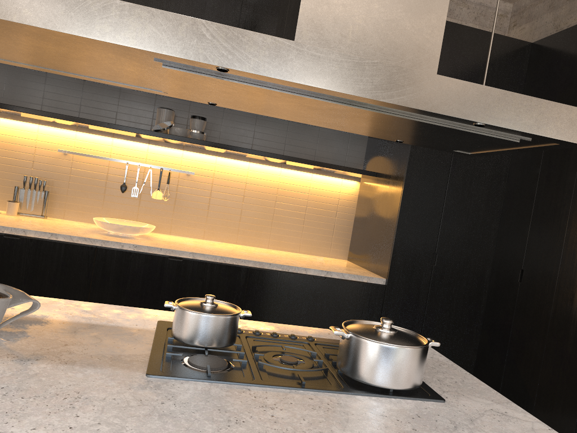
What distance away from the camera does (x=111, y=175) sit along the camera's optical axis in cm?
444

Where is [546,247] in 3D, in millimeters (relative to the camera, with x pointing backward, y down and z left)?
(-3535, 221, -1824)

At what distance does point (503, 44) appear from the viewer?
157 inches

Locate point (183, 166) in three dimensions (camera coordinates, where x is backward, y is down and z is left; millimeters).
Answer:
(-4555, -455, 953)

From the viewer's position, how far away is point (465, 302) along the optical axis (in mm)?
4075

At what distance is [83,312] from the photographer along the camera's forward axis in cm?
169

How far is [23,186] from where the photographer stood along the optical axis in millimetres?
4172

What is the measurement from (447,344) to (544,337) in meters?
0.82

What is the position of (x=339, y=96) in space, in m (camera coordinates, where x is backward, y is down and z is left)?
(-1.20, -0.29, -0.12)

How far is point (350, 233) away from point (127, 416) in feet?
13.2

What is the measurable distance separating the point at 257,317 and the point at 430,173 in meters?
1.75

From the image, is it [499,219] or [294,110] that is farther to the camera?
[499,219]

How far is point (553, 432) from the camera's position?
1.31m

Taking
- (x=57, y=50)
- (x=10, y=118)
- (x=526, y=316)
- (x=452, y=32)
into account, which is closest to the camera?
(x=57, y=50)

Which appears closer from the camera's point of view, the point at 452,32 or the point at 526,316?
the point at 526,316

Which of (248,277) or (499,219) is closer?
(248,277)

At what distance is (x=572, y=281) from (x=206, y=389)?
2898 millimetres

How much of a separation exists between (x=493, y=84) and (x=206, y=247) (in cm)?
266

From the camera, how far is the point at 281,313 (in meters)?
3.78

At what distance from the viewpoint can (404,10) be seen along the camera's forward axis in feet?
4.10

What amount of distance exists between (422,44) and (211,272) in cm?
269

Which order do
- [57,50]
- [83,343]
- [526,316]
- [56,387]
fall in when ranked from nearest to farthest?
[56,387] < [57,50] < [83,343] < [526,316]

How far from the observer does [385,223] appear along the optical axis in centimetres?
413
